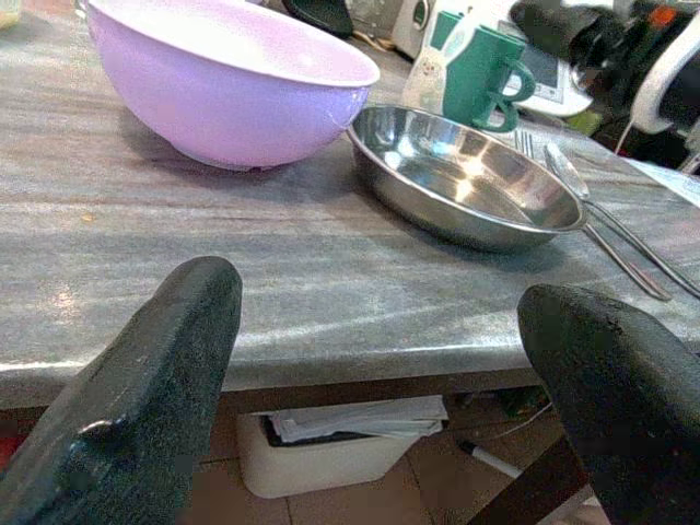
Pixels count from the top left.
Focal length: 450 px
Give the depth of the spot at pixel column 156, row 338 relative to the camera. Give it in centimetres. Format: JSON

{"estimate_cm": 6.6}

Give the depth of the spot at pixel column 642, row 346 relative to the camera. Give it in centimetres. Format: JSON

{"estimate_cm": 6.8}

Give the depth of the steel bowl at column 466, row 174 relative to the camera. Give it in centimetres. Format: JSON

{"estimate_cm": 31.0}

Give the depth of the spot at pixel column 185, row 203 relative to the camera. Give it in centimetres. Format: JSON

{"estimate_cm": 19.6}

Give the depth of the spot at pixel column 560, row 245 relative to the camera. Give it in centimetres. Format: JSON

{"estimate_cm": 28.3}

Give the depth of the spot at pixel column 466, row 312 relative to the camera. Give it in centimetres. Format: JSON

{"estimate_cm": 20.0}

